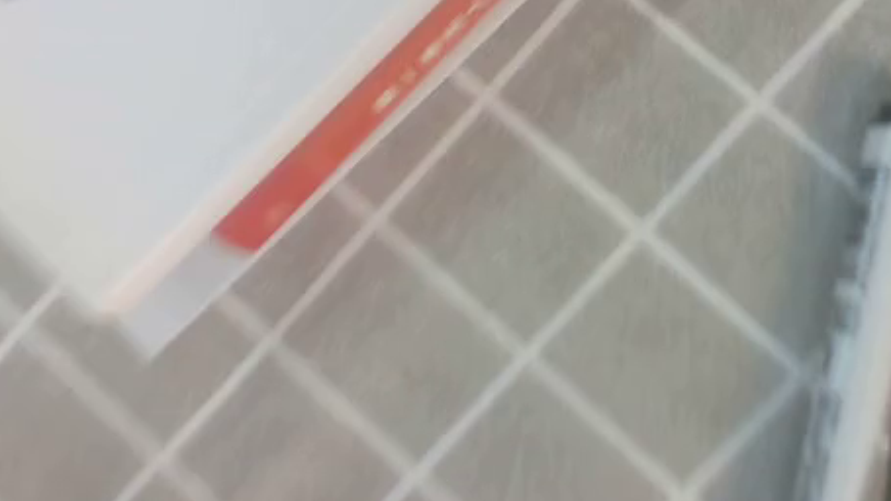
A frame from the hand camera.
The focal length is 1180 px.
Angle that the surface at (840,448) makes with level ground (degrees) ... 3
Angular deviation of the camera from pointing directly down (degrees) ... 12
